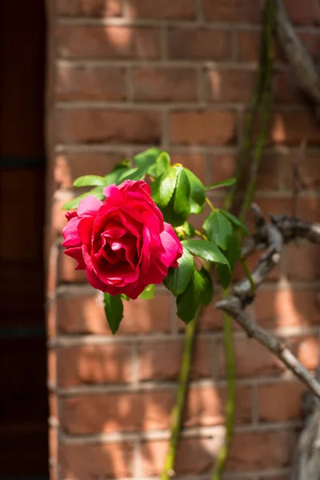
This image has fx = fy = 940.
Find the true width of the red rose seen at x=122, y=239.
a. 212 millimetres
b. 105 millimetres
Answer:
b. 105 millimetres
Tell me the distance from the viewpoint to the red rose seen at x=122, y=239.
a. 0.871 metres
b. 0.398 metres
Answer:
a. 0.871 metres
